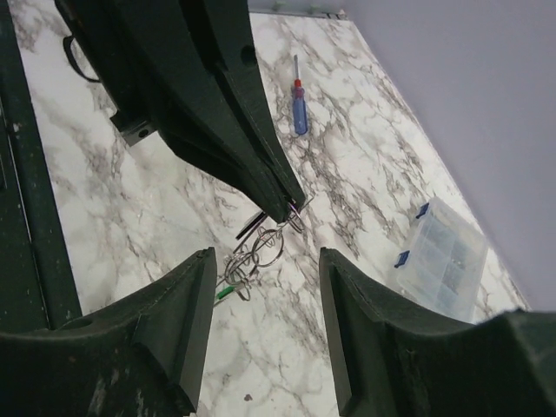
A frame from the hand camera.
please estimate depth for the spot at (356, 81)
Use cm.
74.1

Work out how far the spot at (350, 257) is from the camera's viewpoint. Use cm.
53.3

Of the spot at (231, 304) and the spot at (390, 105), which sits deeper in the scene?
spot at (390, 105)

Quick one: depth of the spot at (135, 387) in cm?
6.8

Would you say the spot at (350, 82) lies more than 31 centimeters from where the camera is?
yes

Does the spot at (152, 204) lie beyond 20 centimeters of the camera?
yes

